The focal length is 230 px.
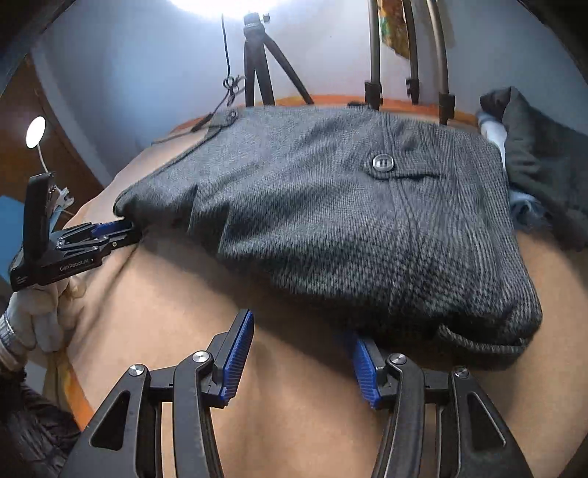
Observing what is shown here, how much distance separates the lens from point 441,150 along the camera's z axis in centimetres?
15.2

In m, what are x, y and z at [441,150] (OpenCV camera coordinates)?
(0.127, -0.091, 0.152)

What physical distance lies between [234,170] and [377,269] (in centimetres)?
15.1

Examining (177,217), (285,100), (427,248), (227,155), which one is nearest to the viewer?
(427,248)

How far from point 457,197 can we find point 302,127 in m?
0.166

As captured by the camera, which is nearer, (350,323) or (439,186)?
(350,323)

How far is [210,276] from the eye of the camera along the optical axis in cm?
16.4

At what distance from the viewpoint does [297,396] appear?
0.104m

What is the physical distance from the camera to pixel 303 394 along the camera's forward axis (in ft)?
0.342

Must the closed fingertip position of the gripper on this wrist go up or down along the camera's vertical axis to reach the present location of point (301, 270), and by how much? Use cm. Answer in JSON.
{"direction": "up", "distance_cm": 2.9}

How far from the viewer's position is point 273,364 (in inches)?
4.61

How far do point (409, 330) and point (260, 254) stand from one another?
0.081m

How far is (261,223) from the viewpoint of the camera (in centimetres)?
12.4

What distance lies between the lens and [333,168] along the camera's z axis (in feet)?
0.537

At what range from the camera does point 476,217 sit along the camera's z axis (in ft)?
0.348

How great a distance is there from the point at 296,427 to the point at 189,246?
0.166 meters

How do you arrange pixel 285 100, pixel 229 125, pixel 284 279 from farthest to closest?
pixel 285 100, pixel 229 125, pixel 284 279

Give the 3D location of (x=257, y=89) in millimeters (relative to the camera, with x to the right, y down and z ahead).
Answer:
(-86, -369, 402)

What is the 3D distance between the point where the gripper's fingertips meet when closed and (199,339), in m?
0.068

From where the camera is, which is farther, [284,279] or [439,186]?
[439,186]

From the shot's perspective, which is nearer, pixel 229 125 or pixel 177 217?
pixel 177 217

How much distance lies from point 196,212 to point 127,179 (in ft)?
1.396

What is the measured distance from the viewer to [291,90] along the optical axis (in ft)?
1.278

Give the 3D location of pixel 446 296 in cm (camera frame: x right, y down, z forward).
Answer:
(6.3, 1.7, 7.9)

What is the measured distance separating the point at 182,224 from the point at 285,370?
0.443 ft

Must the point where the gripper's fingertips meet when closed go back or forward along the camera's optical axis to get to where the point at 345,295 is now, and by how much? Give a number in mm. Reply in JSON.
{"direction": "back", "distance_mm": 36}

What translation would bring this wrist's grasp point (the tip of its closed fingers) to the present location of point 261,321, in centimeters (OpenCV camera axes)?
(-2.2, 0.4, 0.6)
